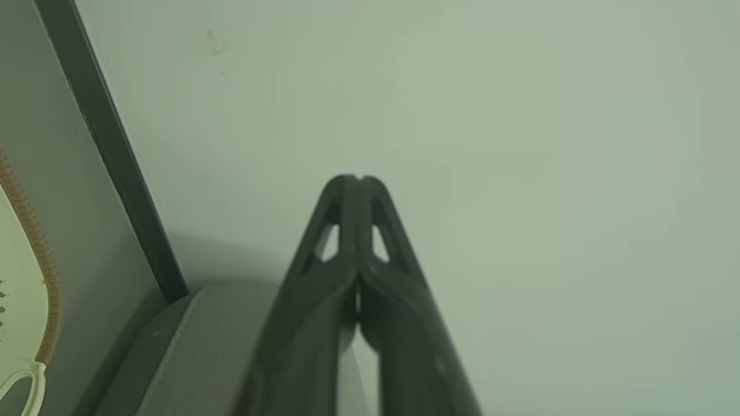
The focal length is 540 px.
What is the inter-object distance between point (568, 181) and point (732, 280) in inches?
10.12

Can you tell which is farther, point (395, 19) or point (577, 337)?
point (577, 337)

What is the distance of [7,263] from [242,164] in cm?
34.0

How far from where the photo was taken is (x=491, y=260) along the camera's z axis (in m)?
0.74

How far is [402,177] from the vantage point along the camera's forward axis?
0.70 meters

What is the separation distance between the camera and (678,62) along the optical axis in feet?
1.84

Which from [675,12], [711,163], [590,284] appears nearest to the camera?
[675,12]

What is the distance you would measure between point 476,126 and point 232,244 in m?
0.39

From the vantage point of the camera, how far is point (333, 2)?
581 mm

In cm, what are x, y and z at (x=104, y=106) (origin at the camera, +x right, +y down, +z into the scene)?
(-33.5, -12.9, 65.0)

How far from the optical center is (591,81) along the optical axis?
59.1 centimetres

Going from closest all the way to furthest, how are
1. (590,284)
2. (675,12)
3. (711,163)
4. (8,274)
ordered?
(8,274)
(675,12)
(711,163)
(590,284)

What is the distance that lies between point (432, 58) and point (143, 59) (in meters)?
0.35

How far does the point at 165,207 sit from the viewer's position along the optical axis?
2.481 ft

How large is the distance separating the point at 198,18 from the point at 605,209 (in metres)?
0.54

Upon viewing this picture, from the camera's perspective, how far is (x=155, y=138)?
2.259ft

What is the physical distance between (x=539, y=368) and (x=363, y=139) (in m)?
0.46

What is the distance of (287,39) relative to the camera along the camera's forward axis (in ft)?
1.97

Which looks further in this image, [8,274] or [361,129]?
[361,129]

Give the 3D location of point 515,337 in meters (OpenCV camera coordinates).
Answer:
(0.217, 0.191, 0.812)

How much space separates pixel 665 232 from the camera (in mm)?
679

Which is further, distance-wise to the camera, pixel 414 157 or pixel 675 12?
pixel 414 157

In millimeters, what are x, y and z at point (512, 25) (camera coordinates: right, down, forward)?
(155, -198, 570)
